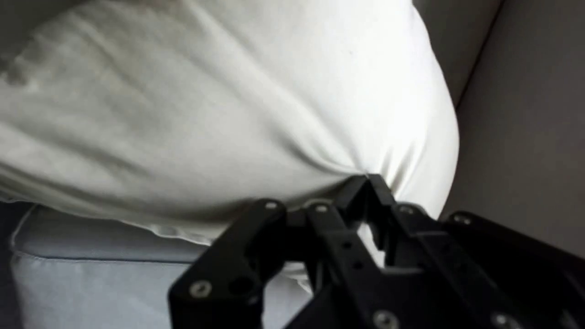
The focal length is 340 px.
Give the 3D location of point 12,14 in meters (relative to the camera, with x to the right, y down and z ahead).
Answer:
(-0.269, -0.143, 0.319)

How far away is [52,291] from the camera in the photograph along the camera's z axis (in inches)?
15.16

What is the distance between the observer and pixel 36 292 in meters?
0.382

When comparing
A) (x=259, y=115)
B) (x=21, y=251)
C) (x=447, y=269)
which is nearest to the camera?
(x=447, y=269)

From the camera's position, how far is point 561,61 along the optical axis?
378 millimetres

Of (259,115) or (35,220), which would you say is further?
(35,220)

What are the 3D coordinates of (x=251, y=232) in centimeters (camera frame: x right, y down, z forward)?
(-1.4, 2.2, 10.9)

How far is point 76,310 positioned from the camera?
0.402 m

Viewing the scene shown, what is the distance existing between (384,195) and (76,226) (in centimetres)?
40.0

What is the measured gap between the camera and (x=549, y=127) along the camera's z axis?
0.397m

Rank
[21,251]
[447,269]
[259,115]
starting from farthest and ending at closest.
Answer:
[21,251], [259,115], [447,269]

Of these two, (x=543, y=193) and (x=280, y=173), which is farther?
(x=543, y=193)

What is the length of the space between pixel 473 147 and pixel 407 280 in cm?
46.4

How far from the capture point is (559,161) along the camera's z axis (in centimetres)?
39.4

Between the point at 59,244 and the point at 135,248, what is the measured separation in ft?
0.259

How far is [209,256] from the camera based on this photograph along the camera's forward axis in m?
0.098

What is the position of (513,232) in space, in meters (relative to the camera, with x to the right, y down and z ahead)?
(0.074, 0.023, 0.114)

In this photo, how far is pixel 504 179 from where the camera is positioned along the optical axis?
45.4 cm

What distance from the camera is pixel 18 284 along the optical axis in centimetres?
37.4

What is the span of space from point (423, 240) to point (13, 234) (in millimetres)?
450

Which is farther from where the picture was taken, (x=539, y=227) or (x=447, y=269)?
(x=539, y=227)

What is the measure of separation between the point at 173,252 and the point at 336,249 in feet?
1.190

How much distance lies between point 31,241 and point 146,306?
150mm
